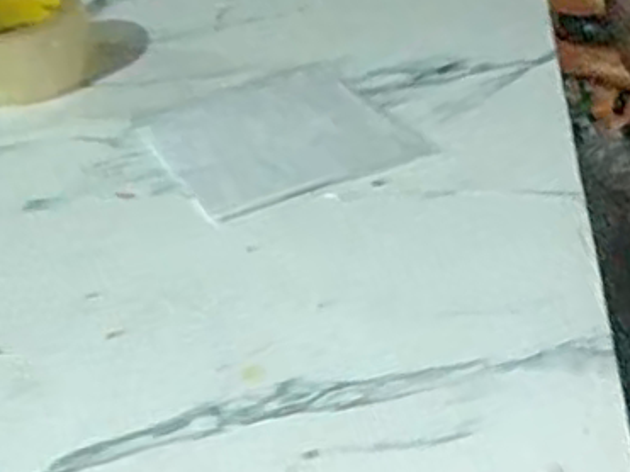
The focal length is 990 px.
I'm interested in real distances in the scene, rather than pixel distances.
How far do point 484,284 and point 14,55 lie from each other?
0.37 meters

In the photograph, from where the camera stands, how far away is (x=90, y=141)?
594 millimetres

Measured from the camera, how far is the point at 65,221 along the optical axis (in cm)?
52.6

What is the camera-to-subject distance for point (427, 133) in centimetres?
57.1

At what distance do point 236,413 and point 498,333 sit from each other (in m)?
0.12

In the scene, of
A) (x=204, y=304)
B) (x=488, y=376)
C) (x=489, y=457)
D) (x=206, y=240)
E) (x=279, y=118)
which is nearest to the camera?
(x=489, y=457)

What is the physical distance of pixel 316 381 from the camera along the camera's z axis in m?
0.40

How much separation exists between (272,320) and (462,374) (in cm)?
8.9

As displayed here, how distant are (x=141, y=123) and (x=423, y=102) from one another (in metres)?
0.17

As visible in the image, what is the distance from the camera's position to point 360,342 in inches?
16.61

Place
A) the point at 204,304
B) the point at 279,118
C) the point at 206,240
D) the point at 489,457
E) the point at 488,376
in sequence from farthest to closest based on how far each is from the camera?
the point at 279,118 → the point at 206,240 → the point at 204,304 → the point at 488,376 → the point at 489,457

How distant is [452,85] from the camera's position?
623 millimetres

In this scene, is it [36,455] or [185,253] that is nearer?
[36,455]

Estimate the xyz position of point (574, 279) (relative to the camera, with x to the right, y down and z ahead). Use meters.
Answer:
(0.115, 0.019, 0.443)

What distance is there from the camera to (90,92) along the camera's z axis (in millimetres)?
648

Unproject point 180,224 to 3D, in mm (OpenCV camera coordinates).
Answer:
(-70, -6, 511)

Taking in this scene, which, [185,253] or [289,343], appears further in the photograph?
[185,253]

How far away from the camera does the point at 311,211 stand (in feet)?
1.68

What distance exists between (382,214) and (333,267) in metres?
0.05

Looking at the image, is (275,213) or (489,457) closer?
(489,457)

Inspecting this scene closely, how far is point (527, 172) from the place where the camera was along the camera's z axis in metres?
0.53

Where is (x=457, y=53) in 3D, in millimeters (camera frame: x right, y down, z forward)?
(93, -118, 654)

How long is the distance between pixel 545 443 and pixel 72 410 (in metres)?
0.19
